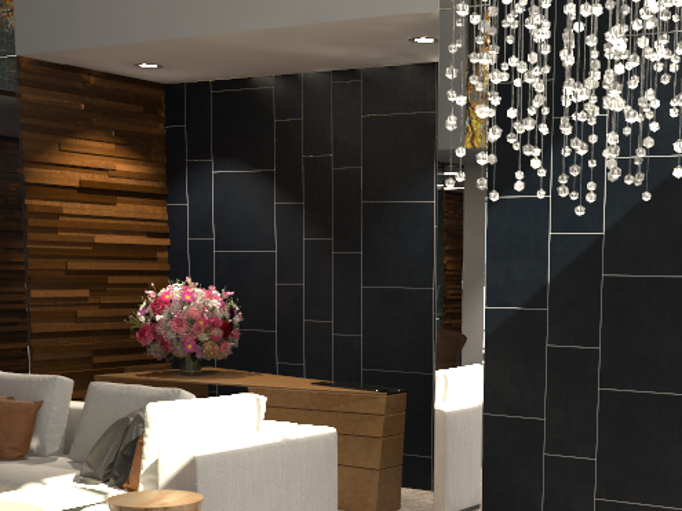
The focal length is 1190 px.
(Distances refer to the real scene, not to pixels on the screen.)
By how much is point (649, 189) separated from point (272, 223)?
362 cm

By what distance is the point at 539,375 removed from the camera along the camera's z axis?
19.6 ft

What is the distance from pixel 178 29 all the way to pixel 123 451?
2.77 meters

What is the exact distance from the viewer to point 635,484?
564 centimetres

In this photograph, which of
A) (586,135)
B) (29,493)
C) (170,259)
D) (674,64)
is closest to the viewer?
(674,64)

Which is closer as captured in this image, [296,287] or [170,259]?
[296,287]

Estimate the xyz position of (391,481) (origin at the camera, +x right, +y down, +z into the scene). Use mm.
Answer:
(302, 1374, 7192)

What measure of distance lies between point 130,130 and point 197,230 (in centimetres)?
83

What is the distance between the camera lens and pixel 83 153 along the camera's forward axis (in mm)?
8693

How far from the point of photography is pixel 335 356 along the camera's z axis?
27.4 ft

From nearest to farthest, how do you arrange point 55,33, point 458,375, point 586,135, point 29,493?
point 29,493
point 586,135
point 458,375
point 55,33

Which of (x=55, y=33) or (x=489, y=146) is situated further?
(x=55, y=33)

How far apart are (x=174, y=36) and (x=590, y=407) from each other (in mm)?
3389

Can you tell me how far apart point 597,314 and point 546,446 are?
0.73 meters

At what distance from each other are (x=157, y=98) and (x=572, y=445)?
4685mm

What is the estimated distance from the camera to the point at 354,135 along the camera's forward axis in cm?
828

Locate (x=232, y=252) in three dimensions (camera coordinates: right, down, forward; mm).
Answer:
(-778, -1, 8927)

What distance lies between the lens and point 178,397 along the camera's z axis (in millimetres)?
6280

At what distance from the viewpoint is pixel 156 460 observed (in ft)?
18.0

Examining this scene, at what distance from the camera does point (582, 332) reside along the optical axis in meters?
5.84

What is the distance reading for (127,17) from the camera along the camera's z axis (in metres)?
7.69

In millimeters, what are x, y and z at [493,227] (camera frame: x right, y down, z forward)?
(784, -140, 6152)

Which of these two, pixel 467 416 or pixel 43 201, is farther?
pixel 43 201
